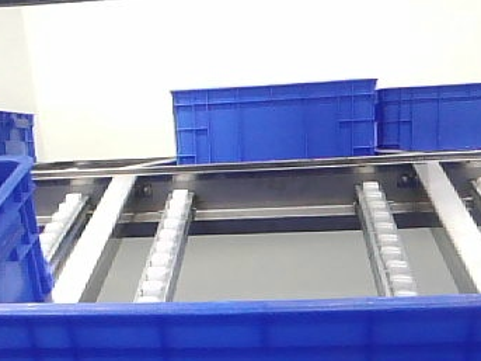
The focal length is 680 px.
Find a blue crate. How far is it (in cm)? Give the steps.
Location: (302, 121)
Endpoints: (176, 128), (373, 116)
Size in the image = sqrt((373 - 176)**2 + (128 - 116)**2) = 197 px
Physical size ~ 39.8 cm
Depth = focal length * physical size / size in the image = 680 * 39.8 / 197 = 137.4 cm
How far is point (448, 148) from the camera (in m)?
1.641
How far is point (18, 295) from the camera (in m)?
0.703
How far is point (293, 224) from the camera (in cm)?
107.4
